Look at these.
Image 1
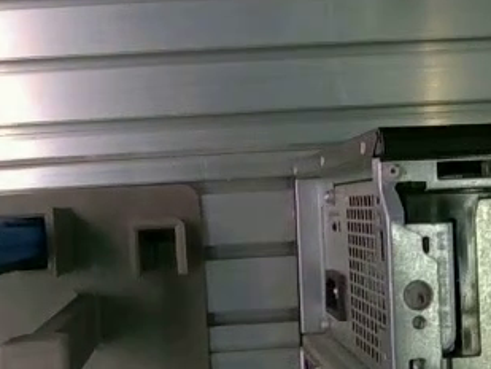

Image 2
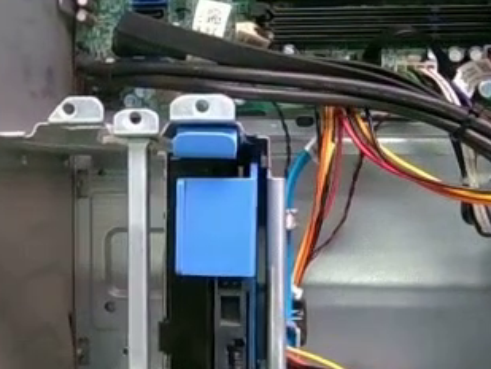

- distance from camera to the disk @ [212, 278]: 6.7 inches
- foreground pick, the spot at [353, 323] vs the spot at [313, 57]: The spot at [313, 57]
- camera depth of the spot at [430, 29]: 11.7 inches
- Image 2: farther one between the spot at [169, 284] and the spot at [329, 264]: The spot at [329, 264]
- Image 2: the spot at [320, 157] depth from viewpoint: 9.9 inches
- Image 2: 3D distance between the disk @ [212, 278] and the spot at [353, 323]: 6.7 inches
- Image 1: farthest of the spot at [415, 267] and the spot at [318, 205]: The spot at [318, 205]
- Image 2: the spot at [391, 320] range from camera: 12.7 inches
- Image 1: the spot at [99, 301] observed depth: 14.4 inches
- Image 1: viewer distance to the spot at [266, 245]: 15.1 inches
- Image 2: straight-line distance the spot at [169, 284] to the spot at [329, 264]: 6.5 inches
